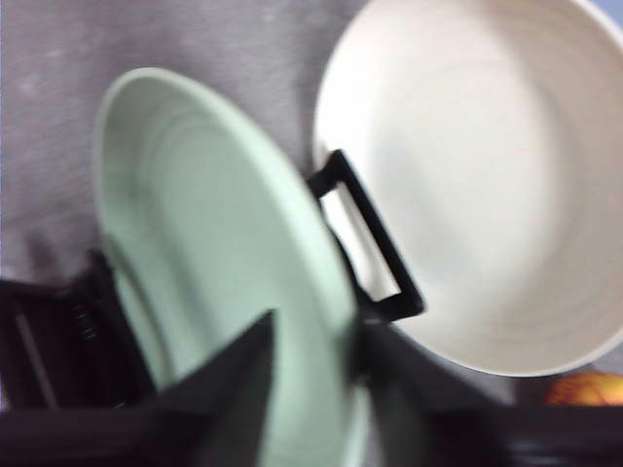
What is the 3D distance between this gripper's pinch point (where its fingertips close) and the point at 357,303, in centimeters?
14.9

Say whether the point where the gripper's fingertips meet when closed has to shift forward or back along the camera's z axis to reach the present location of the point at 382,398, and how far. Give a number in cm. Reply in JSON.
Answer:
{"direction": "back", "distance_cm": 2.2}

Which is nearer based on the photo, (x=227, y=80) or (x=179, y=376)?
(x=179, y=376)

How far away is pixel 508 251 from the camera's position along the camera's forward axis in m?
0.220

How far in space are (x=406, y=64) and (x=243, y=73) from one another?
6.24 inches

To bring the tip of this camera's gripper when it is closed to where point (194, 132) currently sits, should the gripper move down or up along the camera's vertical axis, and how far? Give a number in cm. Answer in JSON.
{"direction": "up", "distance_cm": 7.0}

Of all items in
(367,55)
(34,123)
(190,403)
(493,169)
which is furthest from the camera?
(34,123)

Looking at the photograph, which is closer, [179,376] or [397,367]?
[397,367]

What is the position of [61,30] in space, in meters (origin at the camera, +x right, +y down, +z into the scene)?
(-0.193, -0.153, 0.332)

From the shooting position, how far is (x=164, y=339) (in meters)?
0.259

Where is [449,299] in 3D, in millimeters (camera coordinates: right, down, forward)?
(74, 37, 250)

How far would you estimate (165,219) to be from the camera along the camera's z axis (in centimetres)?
22.7

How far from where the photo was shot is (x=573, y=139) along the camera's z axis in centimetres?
19.2

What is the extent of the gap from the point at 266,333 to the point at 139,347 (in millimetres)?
177

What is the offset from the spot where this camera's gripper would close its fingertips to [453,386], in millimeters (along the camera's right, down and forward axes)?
(25, 0, -37)

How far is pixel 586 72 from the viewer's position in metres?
0.176

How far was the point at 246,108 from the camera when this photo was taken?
340mm

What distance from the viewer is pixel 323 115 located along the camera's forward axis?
0.866 ft

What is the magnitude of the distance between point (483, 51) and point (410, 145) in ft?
0.195

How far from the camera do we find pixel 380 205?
26.8 cm

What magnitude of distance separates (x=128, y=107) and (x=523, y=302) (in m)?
0.205

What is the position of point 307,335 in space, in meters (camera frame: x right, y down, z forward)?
(-0.004, 0.037, 0.159)

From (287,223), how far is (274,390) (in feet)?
0.298

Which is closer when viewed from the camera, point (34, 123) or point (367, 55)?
point (367, 55)

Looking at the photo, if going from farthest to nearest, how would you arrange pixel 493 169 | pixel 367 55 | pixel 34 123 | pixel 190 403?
1. pixel 34 123
2. pixel 367 55
3. pixel 493 169
4. pixel 190 403

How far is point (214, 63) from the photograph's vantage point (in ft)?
1.135

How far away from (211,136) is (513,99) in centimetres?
13.8
